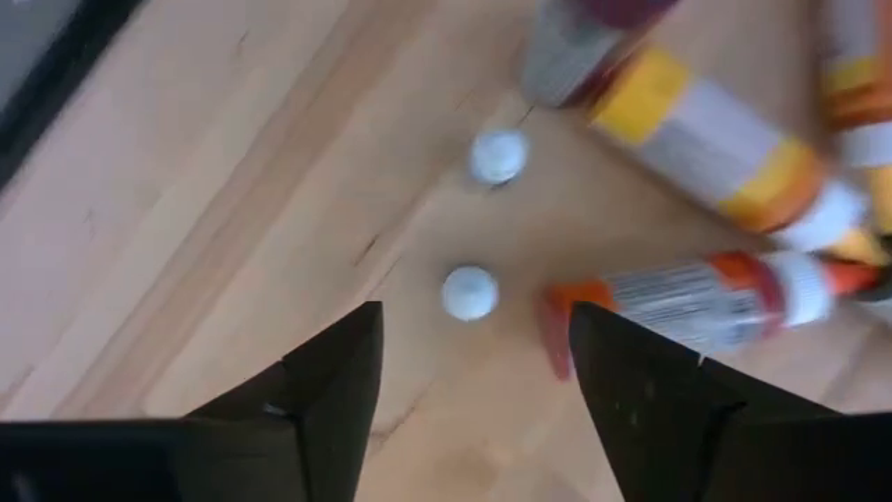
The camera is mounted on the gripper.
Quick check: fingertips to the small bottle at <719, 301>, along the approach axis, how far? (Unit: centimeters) 3.7
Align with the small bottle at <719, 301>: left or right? right
